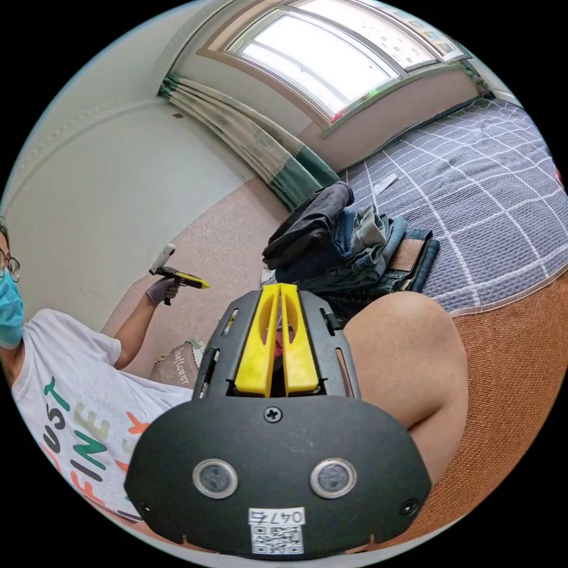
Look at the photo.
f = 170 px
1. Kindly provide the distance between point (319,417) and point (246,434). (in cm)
2.4 cm.
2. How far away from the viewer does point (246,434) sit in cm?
3.8 cm.
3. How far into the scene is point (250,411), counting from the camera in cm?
4.5 cm.
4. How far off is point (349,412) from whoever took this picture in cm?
4.4 cm.
